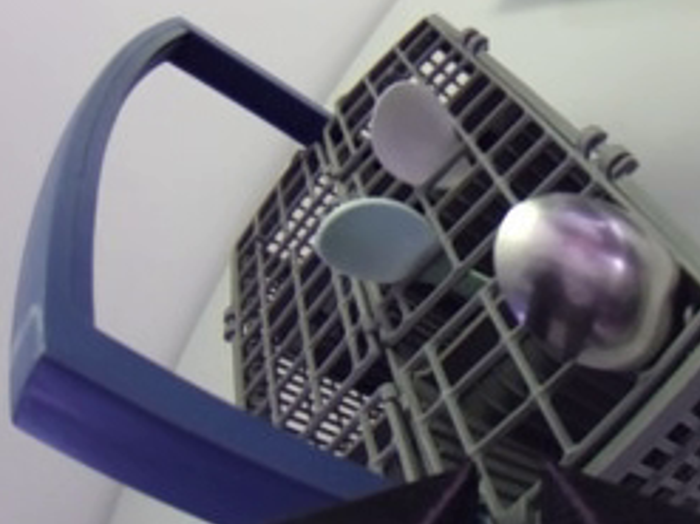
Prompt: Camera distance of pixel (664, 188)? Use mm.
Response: Approximately 268 mm.

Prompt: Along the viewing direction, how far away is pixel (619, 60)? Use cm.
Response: Approximately 33.9 cm.

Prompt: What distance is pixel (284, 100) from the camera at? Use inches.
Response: Approximately 10.5 in.

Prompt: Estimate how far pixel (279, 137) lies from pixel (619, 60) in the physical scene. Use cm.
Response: Approximately 43.9 cm.

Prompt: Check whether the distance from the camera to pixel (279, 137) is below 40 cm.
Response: No.

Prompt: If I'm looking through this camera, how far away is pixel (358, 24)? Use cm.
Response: Approximately 71.8 cm.

